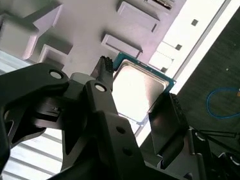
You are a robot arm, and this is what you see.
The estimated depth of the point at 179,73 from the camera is 0.39 m.
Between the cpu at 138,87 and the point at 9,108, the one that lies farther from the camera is the cpu at 138,87.
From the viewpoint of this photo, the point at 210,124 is 1.42 m away.
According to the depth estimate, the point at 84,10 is 0.34 m from the camera.
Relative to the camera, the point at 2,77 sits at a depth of 0.09 m.
